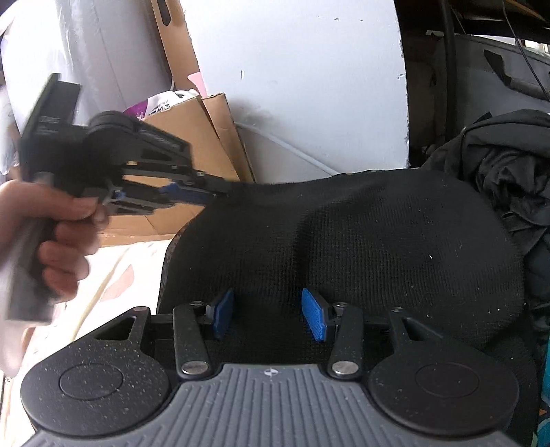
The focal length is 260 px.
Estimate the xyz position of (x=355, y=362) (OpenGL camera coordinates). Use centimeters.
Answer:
(2.1, -3.3, -5.8)

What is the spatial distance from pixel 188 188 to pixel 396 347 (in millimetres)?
169

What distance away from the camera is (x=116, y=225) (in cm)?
44.9

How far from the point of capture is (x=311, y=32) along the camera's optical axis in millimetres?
192

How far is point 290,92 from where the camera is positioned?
23.8cm

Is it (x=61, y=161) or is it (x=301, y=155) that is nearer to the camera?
(x=61, y=161)

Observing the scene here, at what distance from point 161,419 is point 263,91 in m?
0.28

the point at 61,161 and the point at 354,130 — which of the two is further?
the point at 354,130

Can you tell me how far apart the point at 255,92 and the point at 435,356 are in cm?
27.4

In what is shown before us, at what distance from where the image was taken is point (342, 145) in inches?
10.27

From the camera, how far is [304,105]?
244 millimetres

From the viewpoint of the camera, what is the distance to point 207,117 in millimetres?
231

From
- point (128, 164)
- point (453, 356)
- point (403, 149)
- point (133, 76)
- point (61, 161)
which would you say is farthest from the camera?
point (133, 76)

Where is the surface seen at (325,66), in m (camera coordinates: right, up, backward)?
(0.052, 0.169, -0.213)

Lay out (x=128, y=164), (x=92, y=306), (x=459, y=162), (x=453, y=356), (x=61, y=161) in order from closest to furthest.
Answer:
(x=453, y=356) → (x=61, y=161) → (x=128, y=164) → (x=459, y=162) → (x=92, y=306)

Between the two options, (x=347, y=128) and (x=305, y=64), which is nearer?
(x=305, y=64)

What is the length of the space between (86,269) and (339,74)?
0.910 feet

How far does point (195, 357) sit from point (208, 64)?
0.933 feet

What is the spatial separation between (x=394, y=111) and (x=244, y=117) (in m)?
0.16

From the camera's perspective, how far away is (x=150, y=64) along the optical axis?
20.27 inches

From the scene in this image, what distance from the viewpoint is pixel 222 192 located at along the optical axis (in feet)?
0.66

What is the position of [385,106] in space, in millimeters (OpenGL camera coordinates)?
(116, 133, -223)

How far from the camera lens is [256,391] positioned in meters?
0.05
